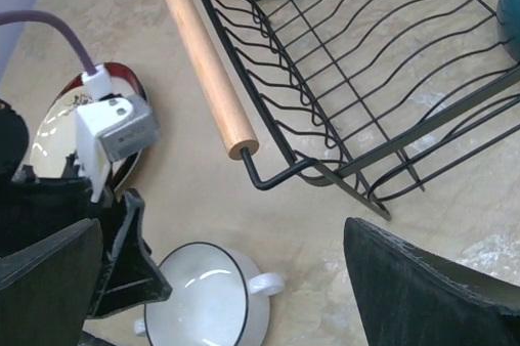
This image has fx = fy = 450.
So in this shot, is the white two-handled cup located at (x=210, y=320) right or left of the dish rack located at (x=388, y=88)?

left

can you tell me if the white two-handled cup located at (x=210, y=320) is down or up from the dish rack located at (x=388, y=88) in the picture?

down

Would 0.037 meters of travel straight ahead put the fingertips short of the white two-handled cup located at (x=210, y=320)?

yes

